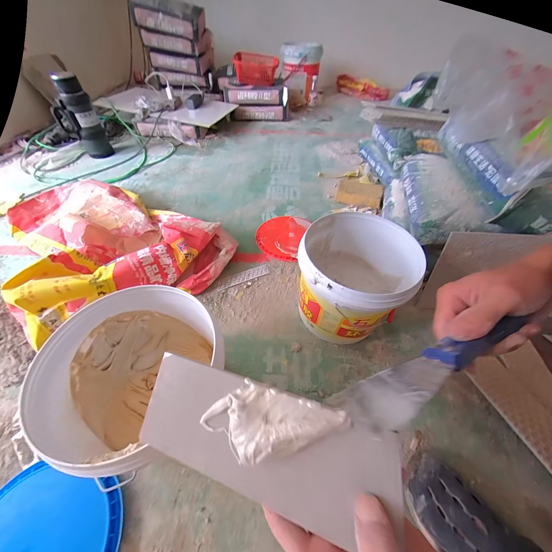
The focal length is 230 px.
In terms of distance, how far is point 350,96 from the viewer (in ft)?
6.494

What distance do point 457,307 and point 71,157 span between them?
1.721 m

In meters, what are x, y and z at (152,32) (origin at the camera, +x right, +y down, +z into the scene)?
(-0.847, -1.674, 1.617)

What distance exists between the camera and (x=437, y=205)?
64.5 cm

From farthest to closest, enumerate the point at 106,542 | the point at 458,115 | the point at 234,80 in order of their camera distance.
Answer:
the point at 234,80, the point at 458,115, the point at 106,542

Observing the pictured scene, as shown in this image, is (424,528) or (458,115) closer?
(424,528)

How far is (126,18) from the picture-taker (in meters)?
1.851

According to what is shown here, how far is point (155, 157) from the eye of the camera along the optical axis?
1269 mm

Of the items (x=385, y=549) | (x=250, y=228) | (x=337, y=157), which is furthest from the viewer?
(x=337, y=157)

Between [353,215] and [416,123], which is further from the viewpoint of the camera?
[416,123]

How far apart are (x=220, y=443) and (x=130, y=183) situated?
4.065ft

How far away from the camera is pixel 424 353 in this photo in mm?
232

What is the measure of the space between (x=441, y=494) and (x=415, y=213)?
646 millimetres

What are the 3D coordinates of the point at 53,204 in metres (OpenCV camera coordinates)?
(-0.818, -0.264, 0.864)

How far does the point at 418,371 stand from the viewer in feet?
0.695

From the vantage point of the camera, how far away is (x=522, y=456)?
0.471m

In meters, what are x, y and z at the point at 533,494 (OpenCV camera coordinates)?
(0.475, 0.403, 0.434)

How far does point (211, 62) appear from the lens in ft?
6.177

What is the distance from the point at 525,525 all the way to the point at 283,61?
256.3 centimetres

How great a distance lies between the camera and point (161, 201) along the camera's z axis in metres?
0.993

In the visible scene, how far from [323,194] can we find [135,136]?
1.221 meters

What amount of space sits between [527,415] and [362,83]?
225.0 centimetres

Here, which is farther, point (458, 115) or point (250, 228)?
point (250, 228)
